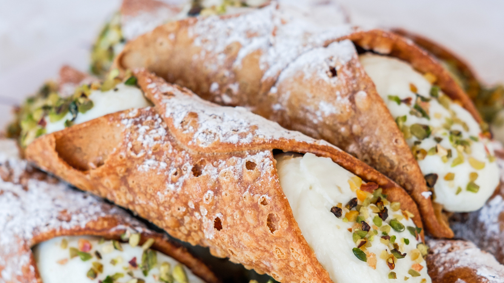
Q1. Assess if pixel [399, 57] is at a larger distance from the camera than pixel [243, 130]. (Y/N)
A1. Y

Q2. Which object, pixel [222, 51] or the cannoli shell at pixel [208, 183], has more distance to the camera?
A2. Pixel [222, 51]

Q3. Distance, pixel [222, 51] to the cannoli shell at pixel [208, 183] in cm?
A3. Around 5.3cm

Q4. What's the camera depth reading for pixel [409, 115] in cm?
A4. Around 19.6cm

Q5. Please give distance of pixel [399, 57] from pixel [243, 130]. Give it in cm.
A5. Around 6.3cm

